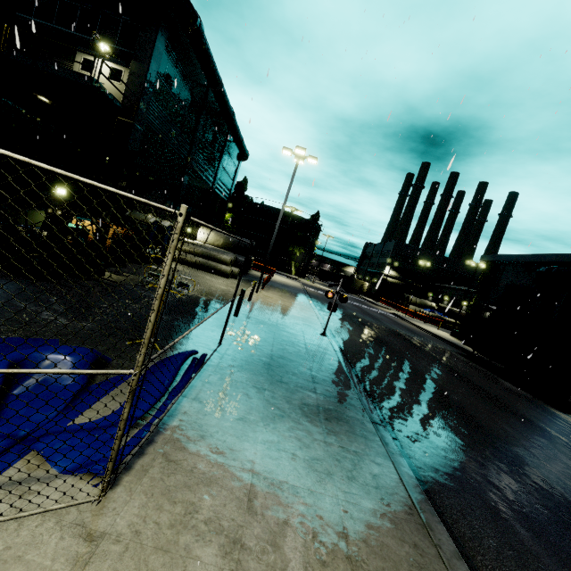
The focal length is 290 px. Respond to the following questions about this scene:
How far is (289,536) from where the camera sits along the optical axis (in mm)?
3180

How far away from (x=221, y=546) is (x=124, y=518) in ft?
3.28

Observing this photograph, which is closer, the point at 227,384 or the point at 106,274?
the point at 227,384

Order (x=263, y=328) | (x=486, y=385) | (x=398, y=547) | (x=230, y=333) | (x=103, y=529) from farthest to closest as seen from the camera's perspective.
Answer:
1. (x=486, y=385)
2. (x=263, y=328)
3. (x=230, y=333)
4. (x=398, y=547)
5. (x=103, y=529)

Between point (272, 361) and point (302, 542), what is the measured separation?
201 inches

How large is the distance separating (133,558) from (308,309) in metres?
18.1

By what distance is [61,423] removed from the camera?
12.3 ft

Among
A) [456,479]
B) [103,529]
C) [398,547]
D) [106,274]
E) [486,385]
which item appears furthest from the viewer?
[486,385]

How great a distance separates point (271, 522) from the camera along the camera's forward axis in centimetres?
328

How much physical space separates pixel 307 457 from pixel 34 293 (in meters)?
8.49

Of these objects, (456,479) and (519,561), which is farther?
(456,479)

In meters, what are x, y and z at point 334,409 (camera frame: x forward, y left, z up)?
(6.49, -1.11, -2.83)

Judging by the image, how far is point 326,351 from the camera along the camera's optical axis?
36.0ft

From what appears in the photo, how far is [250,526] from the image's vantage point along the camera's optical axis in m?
3.15

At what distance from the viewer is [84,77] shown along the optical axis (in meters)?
12.4

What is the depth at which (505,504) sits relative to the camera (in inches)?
216

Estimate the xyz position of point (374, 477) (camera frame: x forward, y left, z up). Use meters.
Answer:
(4.62, -1.44, -3.11)

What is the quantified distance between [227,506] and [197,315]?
8.10m

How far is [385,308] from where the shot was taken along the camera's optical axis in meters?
54.3

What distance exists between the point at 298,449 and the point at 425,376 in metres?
10.7

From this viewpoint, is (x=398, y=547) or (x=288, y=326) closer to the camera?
(x=398, y=547)

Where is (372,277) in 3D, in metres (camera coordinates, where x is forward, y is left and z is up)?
(75.81, -23.10, 2.01)

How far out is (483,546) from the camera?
4.29m
